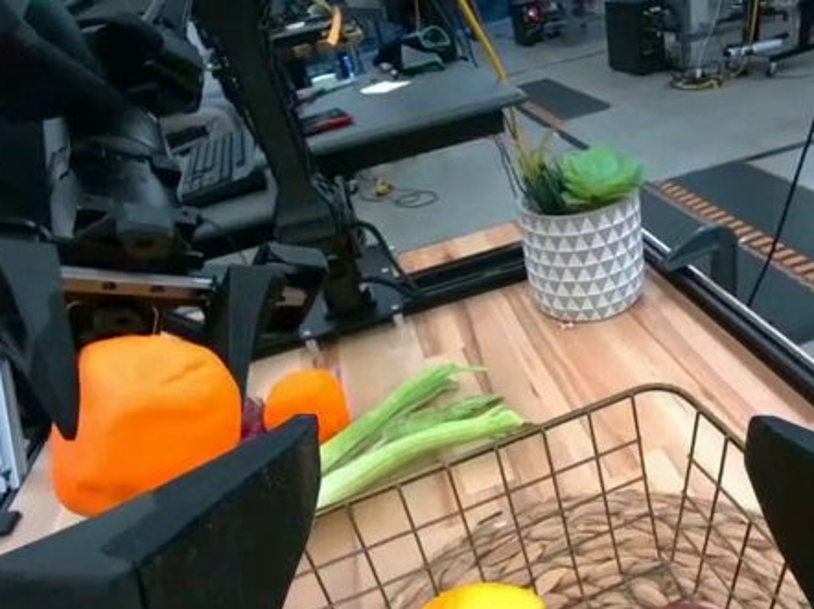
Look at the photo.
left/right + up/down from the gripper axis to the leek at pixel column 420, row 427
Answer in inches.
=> left by 2.7 inches; down by 7.9 inches
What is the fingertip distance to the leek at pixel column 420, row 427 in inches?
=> 16.4 inches
